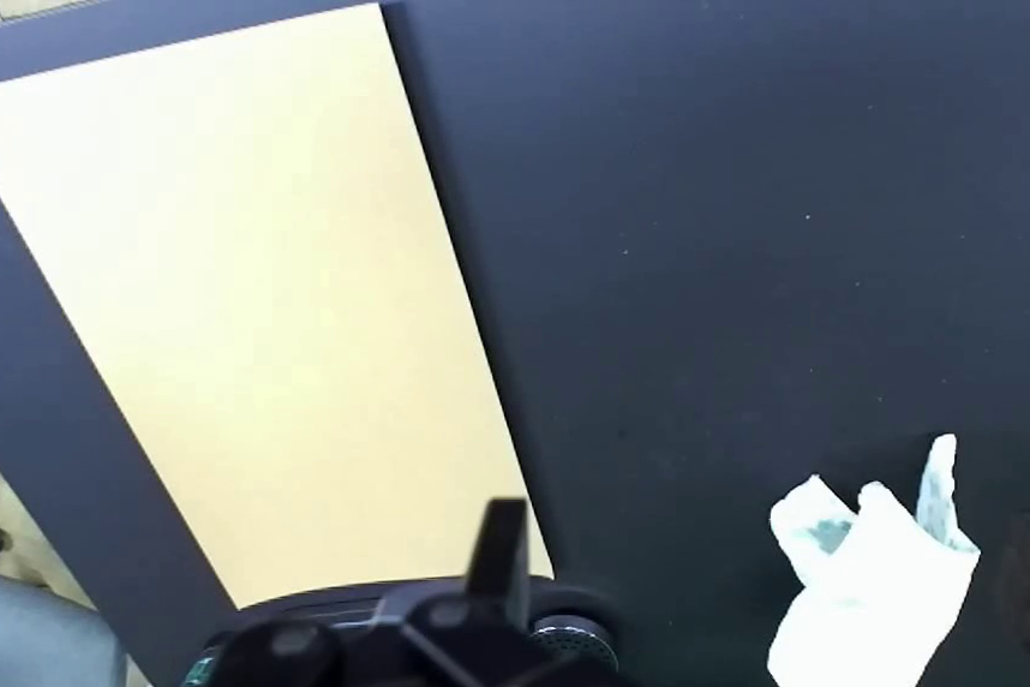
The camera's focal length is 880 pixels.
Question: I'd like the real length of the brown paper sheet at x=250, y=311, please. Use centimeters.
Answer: approximately 45.0cm

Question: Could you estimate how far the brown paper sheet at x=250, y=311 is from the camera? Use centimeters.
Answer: approximately 63.9cm

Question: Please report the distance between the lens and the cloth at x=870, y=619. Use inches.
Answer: approximately 22.2in

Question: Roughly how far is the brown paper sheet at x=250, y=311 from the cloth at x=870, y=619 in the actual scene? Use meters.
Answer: approximately 0.481m

